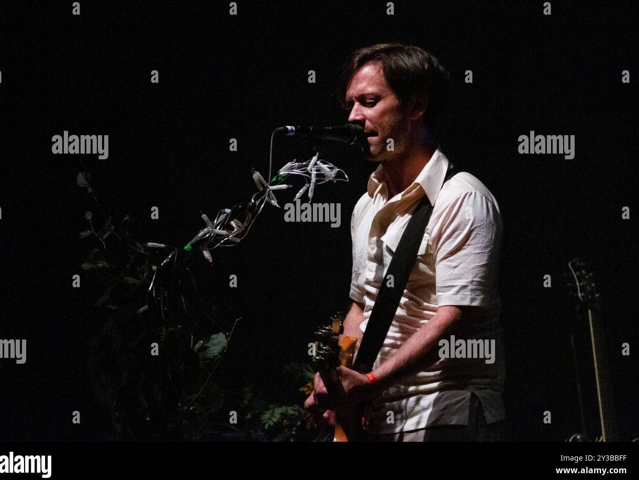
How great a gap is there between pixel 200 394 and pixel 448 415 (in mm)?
977

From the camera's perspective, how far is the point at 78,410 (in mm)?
3294

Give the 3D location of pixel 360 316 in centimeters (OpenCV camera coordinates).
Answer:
(16, 30, 311)

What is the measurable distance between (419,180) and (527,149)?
57 centimetres

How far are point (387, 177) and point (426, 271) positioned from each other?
0.44 m

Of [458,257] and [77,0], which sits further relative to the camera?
[77,0]

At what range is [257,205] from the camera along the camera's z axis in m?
3.19

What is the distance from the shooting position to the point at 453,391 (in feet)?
9.28

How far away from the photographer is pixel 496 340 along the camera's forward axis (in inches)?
116

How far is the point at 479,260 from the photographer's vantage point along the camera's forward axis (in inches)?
108

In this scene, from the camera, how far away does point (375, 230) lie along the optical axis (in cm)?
303

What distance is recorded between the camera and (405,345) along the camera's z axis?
9.10 ft

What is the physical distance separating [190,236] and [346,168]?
2.26 feet

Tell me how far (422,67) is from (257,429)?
155 cm

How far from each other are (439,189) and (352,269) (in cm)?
50

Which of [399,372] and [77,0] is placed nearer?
[399,372]

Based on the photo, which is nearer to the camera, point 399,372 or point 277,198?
point 399,372

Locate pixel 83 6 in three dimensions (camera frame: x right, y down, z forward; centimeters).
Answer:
(-99, -98, 336)

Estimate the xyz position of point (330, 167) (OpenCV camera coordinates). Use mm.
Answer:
(44, -287, 3191)

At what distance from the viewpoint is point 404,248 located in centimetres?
286
